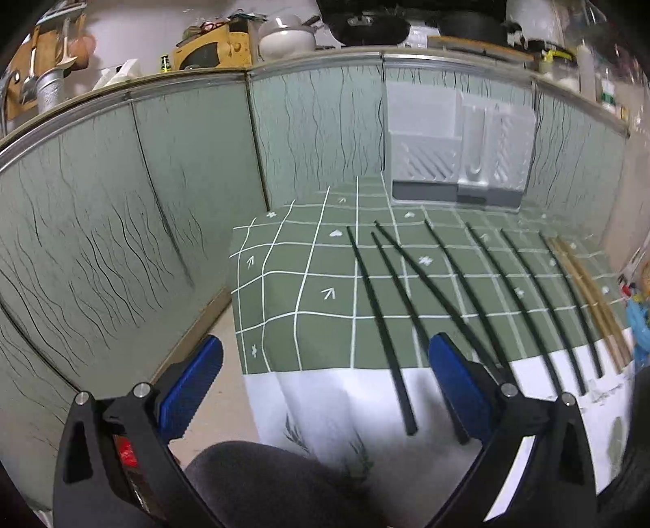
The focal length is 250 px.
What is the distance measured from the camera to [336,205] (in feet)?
1.180

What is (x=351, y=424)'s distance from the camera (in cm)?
14.4

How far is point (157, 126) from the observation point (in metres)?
0.421

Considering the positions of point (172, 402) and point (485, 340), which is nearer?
point (172, 402)

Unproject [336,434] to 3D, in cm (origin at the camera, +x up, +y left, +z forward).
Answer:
(-11.9, -0.9, 15.2)

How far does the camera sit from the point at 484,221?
12.05 inches

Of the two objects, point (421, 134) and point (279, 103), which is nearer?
point (421, 134)

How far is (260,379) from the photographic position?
226mm

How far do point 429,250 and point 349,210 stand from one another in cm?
13.2

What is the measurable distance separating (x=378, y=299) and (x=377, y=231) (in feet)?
0.370

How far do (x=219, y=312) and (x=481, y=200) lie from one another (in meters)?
0.813

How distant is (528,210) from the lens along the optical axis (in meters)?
0.340

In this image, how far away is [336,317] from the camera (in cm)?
20.1

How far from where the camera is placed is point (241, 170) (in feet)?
2.536

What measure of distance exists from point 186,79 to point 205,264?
0.549 metres

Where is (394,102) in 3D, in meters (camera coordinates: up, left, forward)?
(0.227, -0.096, 0.277)

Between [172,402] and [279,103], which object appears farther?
[279,103]

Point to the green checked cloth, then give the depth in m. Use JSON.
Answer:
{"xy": [309, 284], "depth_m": 0.233}
